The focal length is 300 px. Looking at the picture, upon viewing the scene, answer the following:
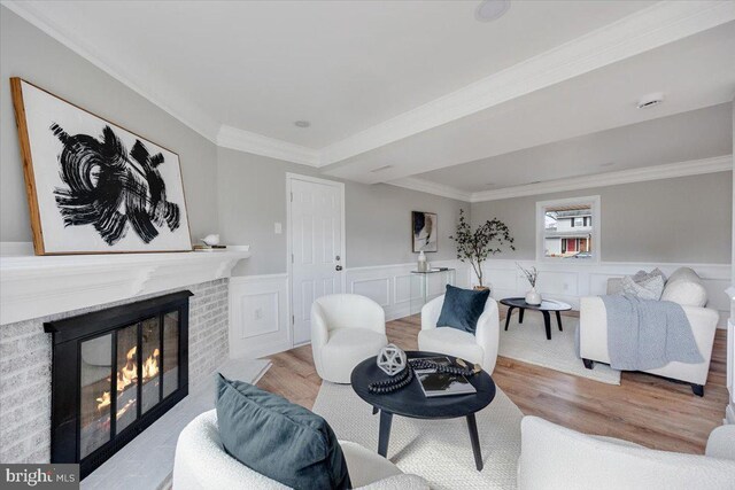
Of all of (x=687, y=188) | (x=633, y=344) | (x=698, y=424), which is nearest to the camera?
(x=698, y=424)

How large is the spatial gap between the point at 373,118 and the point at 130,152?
1.93 metres

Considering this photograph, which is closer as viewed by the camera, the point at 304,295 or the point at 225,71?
the point at 225,71

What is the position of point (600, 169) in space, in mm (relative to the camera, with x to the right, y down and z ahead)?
(3501, -1141, 4504)

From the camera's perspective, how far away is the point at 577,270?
17.5ft

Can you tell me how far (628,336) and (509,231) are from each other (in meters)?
3.78

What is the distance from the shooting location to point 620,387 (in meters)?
2.51

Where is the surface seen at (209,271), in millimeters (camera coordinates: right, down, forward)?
(-1339, 224, 2537)

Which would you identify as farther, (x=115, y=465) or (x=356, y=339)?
(x=356, y=339)

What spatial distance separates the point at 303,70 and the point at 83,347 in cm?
208

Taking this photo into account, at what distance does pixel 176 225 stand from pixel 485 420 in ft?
8.77

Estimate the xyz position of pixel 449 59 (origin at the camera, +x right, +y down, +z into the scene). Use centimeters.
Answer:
(54, -122, 196)

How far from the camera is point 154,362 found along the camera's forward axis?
6.71 feet

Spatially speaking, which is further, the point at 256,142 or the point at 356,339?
the point at 256,142

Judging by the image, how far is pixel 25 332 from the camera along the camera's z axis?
1270mm

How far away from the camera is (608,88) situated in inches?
75.0

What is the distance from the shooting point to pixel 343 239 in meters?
4.11

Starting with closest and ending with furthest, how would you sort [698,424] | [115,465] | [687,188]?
[115,465] → [698,424] → [687,188]

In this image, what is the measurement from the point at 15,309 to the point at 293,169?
273 centimetres

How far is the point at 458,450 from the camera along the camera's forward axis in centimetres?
178

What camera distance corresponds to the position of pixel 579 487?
81 cm

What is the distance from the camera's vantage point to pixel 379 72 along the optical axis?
2.11 metres

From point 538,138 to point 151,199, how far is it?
315 cm
